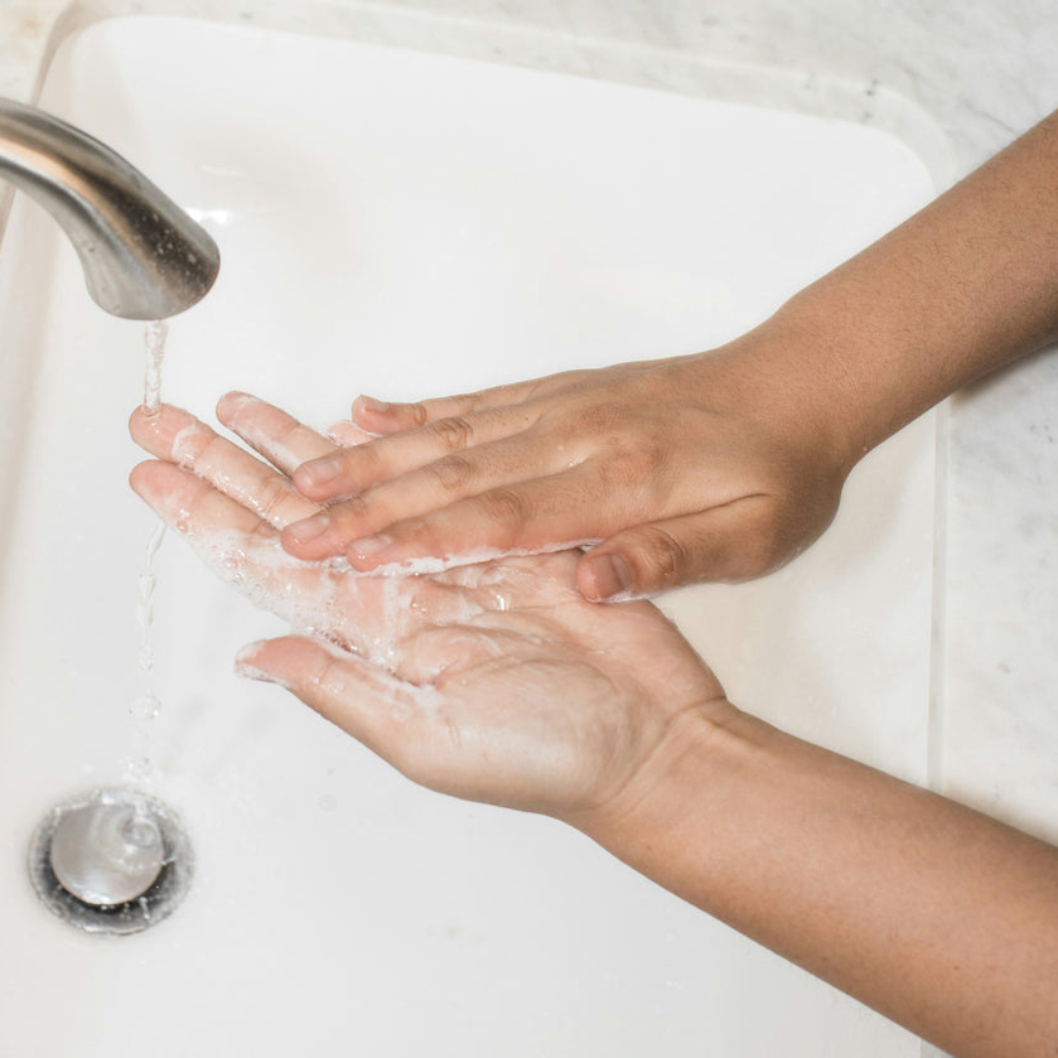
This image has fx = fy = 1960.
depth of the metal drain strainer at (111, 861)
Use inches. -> Approximately 27.1 in.
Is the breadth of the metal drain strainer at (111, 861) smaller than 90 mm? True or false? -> True.
